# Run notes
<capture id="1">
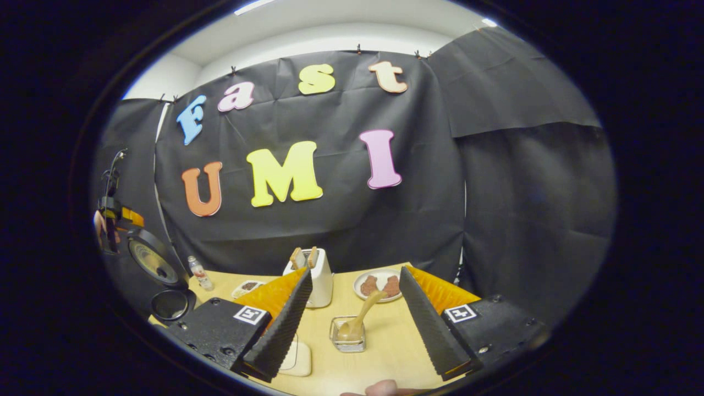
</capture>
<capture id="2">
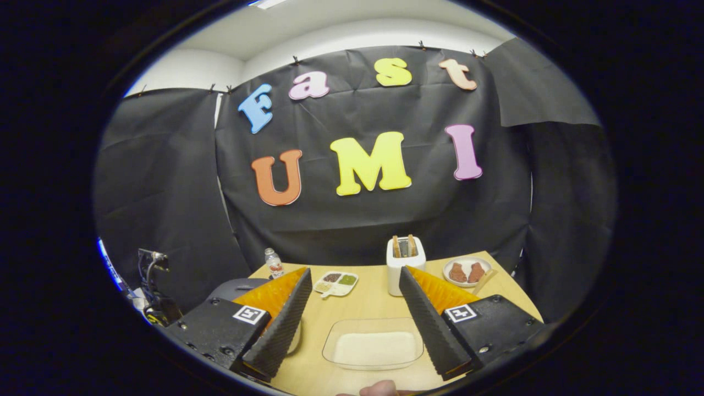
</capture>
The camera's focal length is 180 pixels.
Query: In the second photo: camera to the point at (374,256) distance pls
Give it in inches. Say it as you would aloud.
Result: thirty-five inches
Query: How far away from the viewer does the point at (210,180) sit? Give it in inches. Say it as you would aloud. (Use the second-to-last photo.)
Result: twenty-eight inches
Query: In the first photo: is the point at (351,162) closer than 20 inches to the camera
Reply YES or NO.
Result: NO
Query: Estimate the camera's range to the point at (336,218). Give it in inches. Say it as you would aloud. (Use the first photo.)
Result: thirty-three inches
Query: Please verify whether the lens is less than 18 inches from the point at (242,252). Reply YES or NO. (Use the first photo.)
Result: NO
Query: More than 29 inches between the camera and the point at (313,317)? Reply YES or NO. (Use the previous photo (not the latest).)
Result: NO
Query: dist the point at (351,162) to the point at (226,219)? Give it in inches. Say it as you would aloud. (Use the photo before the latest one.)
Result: twenty-nine inches
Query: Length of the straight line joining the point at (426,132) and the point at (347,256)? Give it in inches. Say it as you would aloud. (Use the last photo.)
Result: thirty-three inches
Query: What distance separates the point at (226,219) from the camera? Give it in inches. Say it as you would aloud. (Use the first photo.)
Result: thirty inches
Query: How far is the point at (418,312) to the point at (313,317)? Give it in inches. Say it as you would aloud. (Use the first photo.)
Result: twenty inches
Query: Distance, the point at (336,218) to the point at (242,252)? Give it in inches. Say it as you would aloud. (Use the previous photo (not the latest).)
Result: twenty-two inches
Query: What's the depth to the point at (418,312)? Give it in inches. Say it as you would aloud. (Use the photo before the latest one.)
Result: three inches
